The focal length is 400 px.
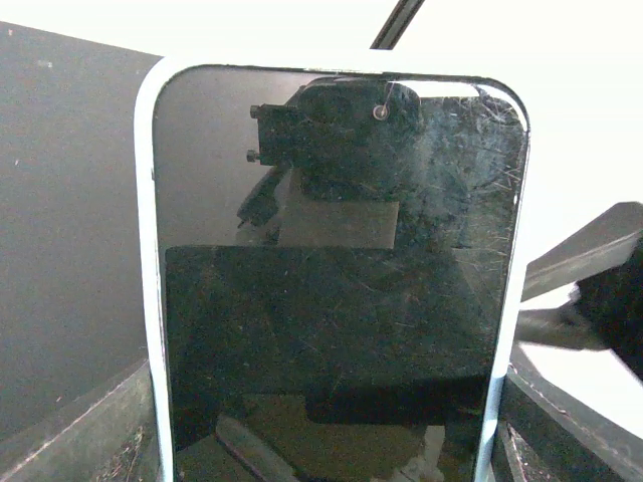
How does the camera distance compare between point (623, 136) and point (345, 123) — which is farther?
point (623, 136)

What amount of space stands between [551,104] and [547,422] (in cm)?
60.1

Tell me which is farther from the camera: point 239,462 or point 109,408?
point 239,462

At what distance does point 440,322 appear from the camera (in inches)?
3.65

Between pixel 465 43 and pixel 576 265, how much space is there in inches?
23.95

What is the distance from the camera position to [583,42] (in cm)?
51.8

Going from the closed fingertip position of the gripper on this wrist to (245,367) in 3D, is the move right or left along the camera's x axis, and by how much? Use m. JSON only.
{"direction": "left", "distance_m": 0.019}

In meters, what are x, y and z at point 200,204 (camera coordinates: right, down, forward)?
(-0.027, -0.009, 0.088)

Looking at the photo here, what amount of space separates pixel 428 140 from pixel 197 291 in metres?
0.062

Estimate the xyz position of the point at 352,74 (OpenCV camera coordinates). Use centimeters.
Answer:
(0.6, -3.7, 8.6)

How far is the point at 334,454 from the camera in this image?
0.328 feet

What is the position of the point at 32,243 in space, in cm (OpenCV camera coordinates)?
(-22.4, 0.0, 30.2)

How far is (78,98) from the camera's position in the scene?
42.2 centimetres

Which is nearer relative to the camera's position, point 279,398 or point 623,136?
point 279,398

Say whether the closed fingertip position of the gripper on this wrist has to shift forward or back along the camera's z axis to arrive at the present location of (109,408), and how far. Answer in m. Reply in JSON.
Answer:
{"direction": "back", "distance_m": 0.019}

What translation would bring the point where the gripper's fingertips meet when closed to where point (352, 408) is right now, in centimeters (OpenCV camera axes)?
(0.7, 0.8, 0.3)

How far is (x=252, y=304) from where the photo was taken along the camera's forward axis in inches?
3.63

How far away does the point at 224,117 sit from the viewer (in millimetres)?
87

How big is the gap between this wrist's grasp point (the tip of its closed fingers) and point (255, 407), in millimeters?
19

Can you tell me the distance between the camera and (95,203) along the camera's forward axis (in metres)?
0.353

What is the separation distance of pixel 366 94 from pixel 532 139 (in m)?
0.038

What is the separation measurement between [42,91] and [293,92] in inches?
17.41

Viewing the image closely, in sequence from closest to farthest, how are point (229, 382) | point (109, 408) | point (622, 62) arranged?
1. point (109, 408)
2. point (229, 382)
3. point (622, 62)

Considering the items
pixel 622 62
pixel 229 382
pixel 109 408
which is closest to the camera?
pixel 109 408

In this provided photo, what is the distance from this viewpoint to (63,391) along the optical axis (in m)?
0.253

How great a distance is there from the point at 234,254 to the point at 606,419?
7.6 cm

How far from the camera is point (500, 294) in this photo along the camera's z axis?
0.091 metres
